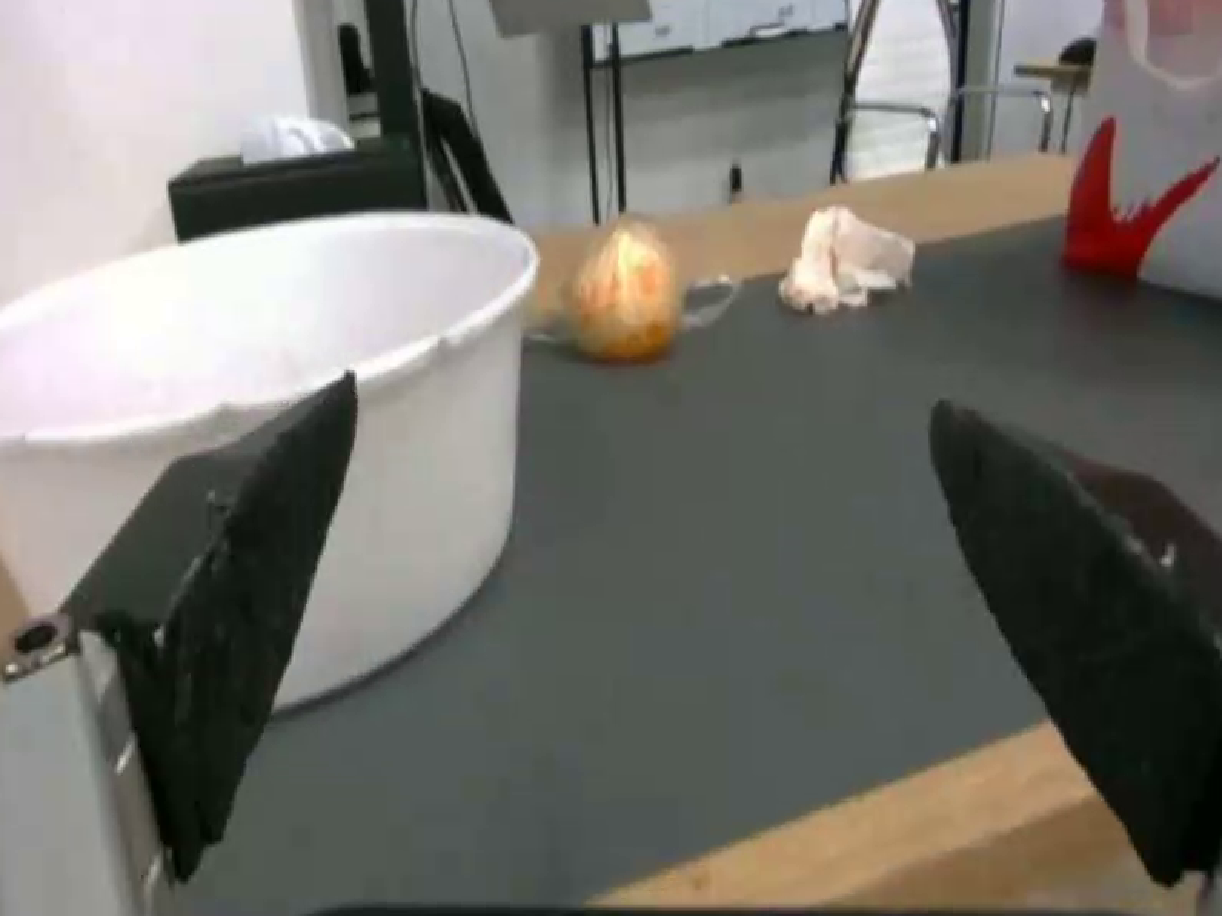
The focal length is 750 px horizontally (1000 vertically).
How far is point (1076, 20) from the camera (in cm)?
312.6
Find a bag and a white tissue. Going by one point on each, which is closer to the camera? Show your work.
Bag: pixel (1196, 191), depth ≈ 44.4 cm
White tissue: pixel (853, 260), depth ≈ 55.3 cm
Compare the depths: 44.4 < 55.3
Closer: bag
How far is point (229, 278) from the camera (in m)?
0.388
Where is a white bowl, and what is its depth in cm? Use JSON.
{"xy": [146, 360], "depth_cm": 36.2}
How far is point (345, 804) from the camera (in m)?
0.223
